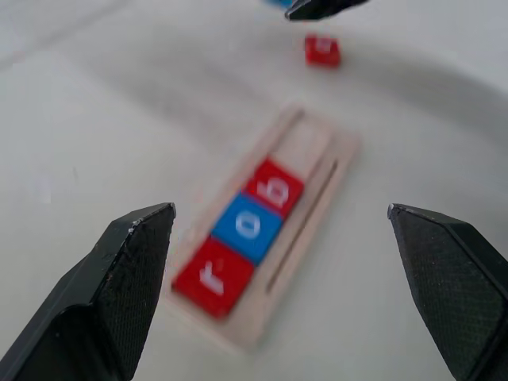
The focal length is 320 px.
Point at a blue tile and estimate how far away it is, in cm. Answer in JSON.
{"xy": [248, 226], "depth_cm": 18.0}
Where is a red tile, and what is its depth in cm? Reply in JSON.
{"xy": [214, 279], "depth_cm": 16.2}
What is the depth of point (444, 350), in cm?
7.4
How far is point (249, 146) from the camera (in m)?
0.215
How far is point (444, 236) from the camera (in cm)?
7.4
